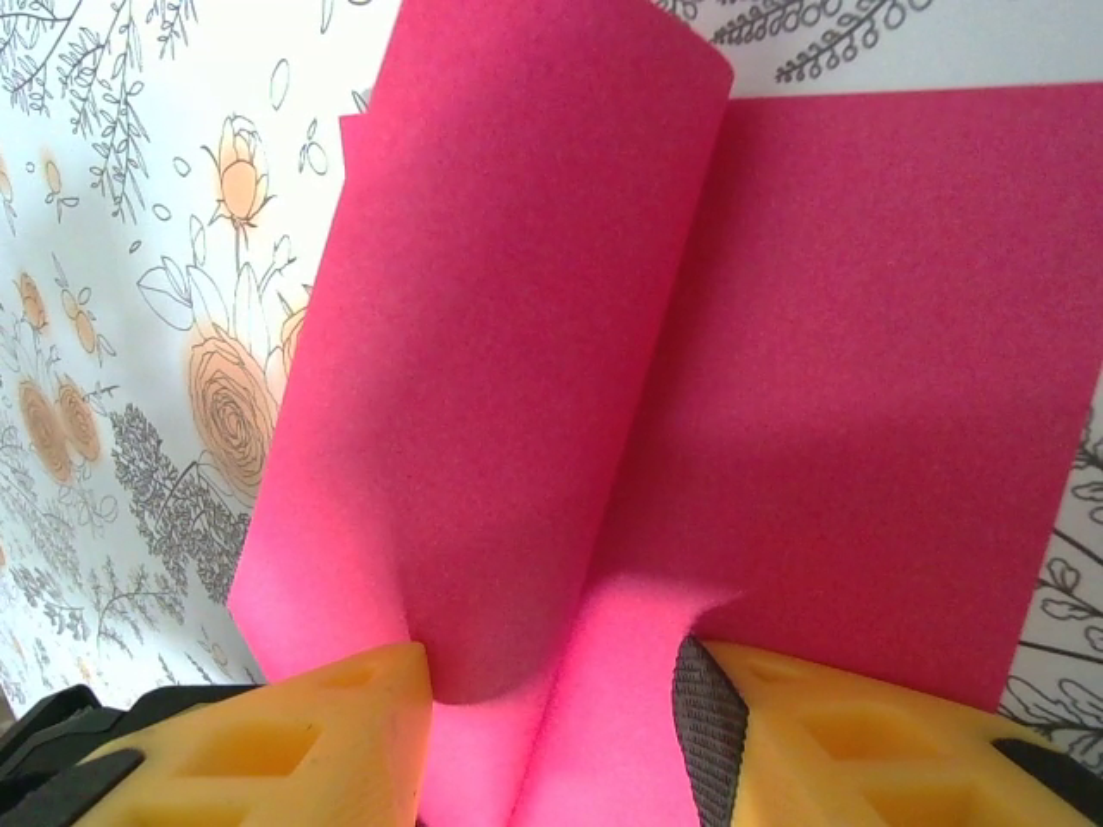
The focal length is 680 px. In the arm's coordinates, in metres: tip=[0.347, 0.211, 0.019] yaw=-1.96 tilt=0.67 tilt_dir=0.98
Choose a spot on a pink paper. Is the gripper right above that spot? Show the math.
Pink paper: pixel (510, 228)
Where the gripper would land: (565, 669)
Offset right in the picture ≈ 0.000 m
Offset up in the picture ≈ 0.060 m
Picture right, in the arm's axes = (cos(yaw), sin(yaw)) = (cos(-1.96), sin(-1.96)) = (-0.379, -0.925)
Picture up, in the arm's axes = (-sin(yaw), cos(yaw)) = (0.925, -0.379)
Move = offset right × picture right + offset up × picture up = 0.000 × (-0.379, -0.925) + 0.060 × (0.925, -0.379) = (0.056, -0.023) m
Target = tip + move = (0.347, 0.211) + (0.056, -0.023) = (0.403, 0.188) m
Length of the move = √(0.056² + (-0.023)²) = 0.061 m
Lined up (within 0.02 m)? 0.061 ≥ 0.02, so no
